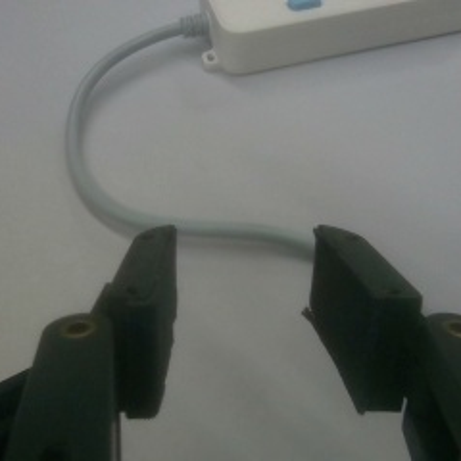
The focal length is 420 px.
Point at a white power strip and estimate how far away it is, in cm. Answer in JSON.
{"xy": [269, 33], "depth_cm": 22.7}
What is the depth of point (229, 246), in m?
0.187
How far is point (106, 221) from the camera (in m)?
0.196
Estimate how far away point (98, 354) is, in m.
0.064
